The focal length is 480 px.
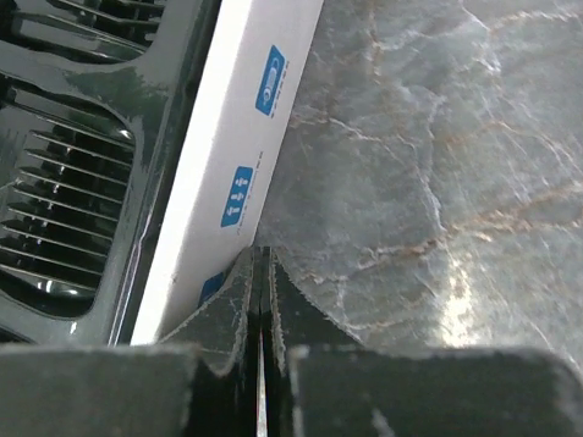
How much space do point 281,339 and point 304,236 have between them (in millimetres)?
73

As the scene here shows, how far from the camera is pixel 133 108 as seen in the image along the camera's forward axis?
0.104 metres

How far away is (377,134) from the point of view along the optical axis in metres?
0.145

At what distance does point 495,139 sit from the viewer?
13.8 cm

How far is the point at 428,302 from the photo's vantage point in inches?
5.70

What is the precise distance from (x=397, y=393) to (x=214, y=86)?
0.254 ft

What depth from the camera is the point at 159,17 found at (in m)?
0.109

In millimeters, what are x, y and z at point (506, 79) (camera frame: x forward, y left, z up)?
(137, -61, 40)

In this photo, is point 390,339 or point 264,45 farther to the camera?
point 390,339

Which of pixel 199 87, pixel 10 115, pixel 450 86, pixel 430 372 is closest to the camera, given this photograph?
pixel 430 372

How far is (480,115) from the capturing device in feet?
0.456

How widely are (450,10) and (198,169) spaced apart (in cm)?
9.2

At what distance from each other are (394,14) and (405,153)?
4.2 cm

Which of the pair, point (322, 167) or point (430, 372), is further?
point (322, 167)

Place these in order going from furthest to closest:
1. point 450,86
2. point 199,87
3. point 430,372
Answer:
point 450,86 → point 199,87 → point 430,372

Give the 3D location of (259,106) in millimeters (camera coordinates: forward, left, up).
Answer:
(118, 8, 28)

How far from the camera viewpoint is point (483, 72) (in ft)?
0.453

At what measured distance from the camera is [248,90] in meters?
0.107

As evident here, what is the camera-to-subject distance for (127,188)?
105mm

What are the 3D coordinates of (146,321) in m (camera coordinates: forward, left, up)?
(0.106, 0.032, -0.023)

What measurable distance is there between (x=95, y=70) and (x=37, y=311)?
0.060 m

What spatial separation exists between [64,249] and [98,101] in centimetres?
4.0

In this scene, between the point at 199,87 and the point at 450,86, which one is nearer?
the point at 199,87
